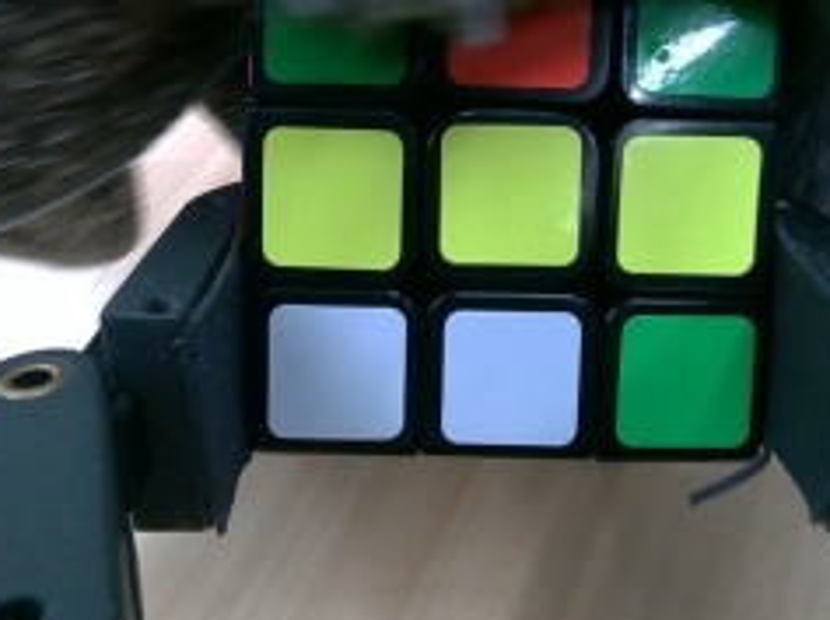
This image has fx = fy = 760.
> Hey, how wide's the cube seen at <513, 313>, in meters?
0.058
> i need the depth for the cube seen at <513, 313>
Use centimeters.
8.5
